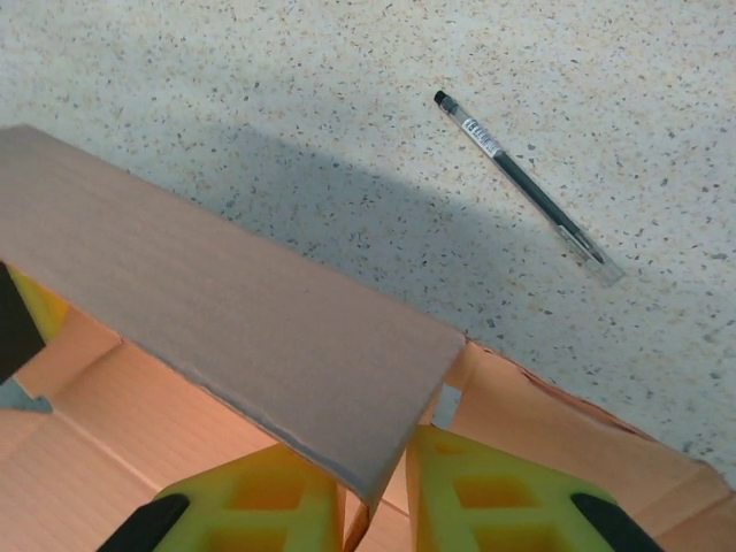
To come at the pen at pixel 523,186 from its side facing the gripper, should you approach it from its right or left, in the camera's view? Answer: Left.
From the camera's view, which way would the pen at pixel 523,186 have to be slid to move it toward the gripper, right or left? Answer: Left.
